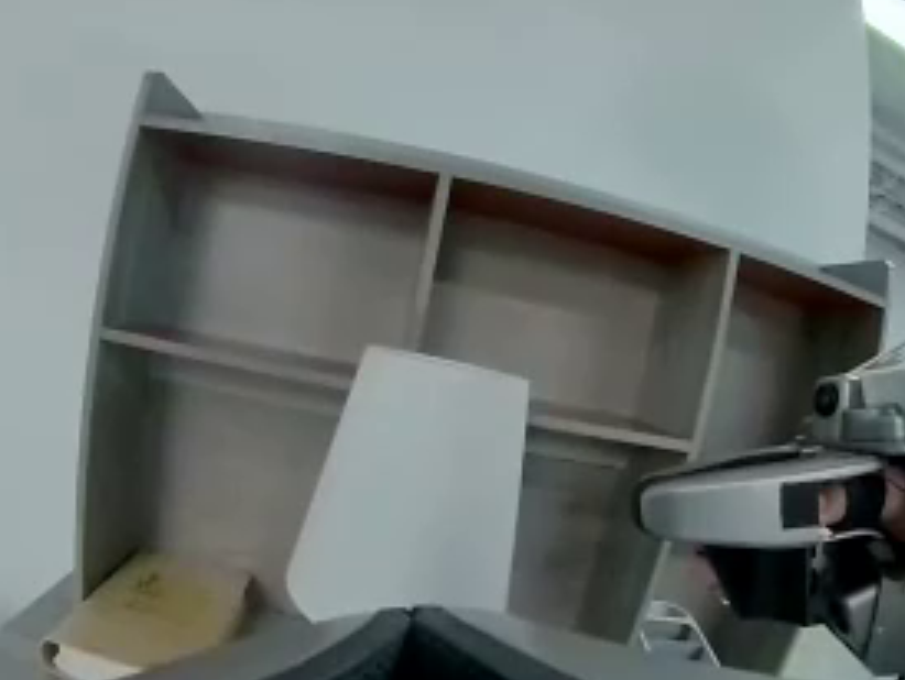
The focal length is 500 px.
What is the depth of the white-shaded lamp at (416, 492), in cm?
32.1
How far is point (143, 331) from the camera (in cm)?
50.1
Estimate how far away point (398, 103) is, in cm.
56.9
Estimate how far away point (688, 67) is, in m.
0.564
